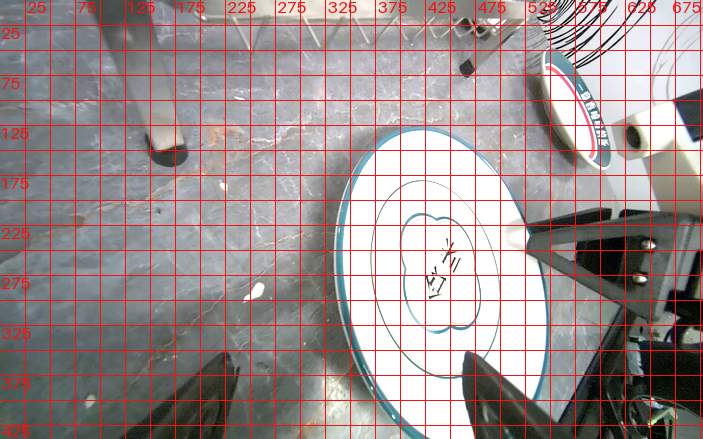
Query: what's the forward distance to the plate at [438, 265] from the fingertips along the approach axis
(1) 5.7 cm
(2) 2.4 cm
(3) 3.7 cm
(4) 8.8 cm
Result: 4
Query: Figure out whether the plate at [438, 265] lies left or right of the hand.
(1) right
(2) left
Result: 1
